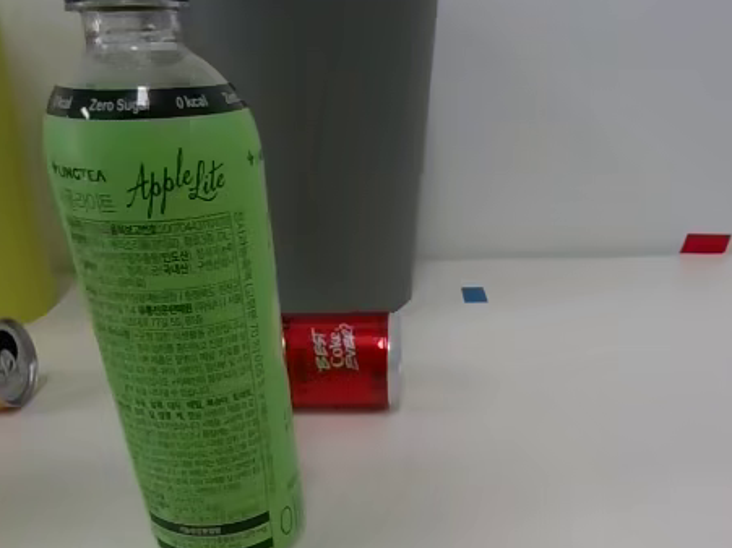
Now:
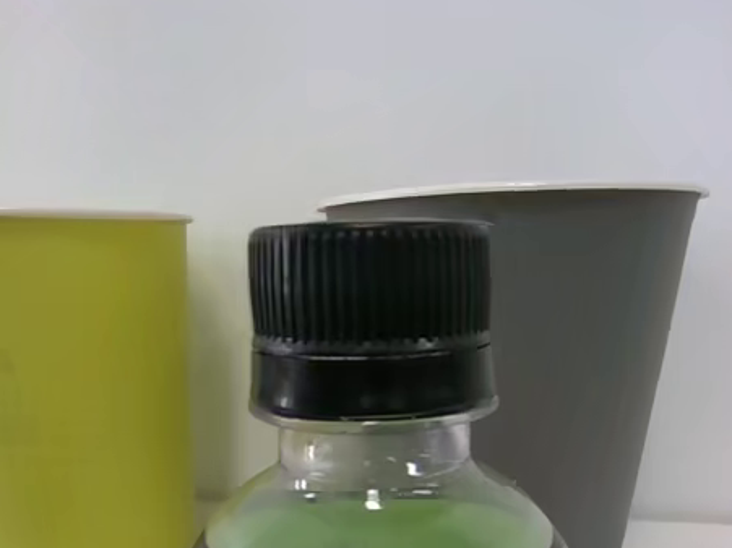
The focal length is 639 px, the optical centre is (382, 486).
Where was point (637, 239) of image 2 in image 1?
out of view
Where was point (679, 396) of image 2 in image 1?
[463, 145]
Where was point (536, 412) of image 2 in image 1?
[324, 136]
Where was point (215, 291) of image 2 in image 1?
[30, 47]
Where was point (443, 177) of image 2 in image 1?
out of view
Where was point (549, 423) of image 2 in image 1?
[336, 147]
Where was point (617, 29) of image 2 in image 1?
out of view
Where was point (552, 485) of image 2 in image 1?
[345, 202]
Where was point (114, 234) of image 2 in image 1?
out of view
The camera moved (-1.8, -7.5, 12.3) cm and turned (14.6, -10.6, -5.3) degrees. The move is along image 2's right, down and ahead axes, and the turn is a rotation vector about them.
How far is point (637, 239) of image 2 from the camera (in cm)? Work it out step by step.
In image 1: out of view, so can't triangulate
Depth by eye ≈ 28.2 cm
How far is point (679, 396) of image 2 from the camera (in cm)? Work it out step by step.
In image 1: (463, 145)
Lens distortion: small
Corrected for the turn = (463, 145) rotated by (-14.6, 10.6, 5.3) degrees = (597, 337)
Shift in x = 597 − 679 = -82 px
Pixels from centre = 597 − 382 = 215 px
Depth = (focal length × move right − pixels from centre × move ahead) ÷ shift = (639 × (-1.8) − 215 × 12.3) ÷ (-82) = (-1150.2 − 2644.5) ÷ (-82) = -3794.7 ÷ (-82) = 46.3 cm
